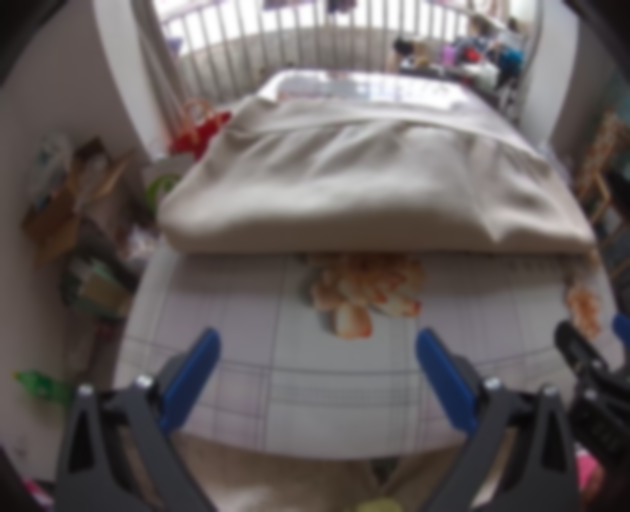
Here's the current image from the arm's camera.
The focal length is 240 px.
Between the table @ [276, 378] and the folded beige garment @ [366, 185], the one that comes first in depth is the table.
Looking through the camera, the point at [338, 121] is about 9.3 in away.
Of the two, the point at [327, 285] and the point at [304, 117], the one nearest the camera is the point at [327, 285].
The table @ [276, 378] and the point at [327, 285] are 3.0 in apart.
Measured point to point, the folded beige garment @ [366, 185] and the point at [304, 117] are 5.8 in apart.
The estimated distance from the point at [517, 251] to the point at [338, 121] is 9.1 in.
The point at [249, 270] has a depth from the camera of 7.4 in.
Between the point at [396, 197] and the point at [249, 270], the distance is 5.0 in.
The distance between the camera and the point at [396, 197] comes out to 6.6 in.
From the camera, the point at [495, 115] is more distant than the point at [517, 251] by 7.6 in.
